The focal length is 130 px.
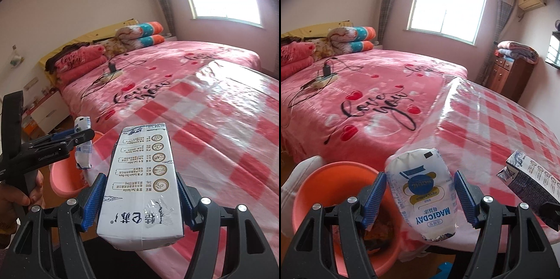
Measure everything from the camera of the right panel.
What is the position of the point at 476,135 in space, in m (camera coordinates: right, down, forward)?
(0.114, -0.009, 0.251)

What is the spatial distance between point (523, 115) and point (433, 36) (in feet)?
8.29

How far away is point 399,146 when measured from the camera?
31.2 centimetres

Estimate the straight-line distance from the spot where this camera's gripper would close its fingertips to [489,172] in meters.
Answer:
0.13

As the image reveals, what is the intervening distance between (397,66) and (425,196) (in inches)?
38.29

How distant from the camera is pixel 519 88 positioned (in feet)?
4.17

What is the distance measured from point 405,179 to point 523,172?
0.13 m

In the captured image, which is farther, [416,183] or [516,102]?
[516,102]

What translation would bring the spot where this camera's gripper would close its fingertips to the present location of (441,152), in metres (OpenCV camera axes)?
(0.033, -0.015, 0.070)

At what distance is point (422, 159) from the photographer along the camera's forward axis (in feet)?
0.36

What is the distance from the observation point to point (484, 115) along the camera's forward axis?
0.32m

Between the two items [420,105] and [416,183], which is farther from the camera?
[420,105]

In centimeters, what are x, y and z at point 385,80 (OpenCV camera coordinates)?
(-18.8, -31.2, 63.2)

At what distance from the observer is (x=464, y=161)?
7.78 inches

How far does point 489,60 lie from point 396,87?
2.33 meters

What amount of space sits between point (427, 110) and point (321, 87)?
568 millimetres

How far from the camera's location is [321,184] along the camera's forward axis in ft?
0.67

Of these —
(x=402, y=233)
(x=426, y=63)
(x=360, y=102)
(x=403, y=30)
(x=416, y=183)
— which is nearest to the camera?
(x=416, y=183)

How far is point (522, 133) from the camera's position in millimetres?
308

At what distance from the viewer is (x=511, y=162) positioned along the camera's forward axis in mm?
128

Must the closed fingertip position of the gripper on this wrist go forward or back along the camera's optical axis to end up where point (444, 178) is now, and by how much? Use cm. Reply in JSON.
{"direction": "back", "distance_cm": 2.6}

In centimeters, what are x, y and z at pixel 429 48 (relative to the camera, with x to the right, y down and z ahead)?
(17.3, -184.4, 221.4)

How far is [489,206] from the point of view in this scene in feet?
0.21

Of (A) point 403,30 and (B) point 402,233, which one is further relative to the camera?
(A) point 403,30

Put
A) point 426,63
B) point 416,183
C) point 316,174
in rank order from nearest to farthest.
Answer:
point 416,183, point 316,174, point 426,63

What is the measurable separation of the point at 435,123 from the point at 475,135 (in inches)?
3.32

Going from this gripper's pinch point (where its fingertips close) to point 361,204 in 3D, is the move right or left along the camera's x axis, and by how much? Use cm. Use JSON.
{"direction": "left", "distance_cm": 3.7}
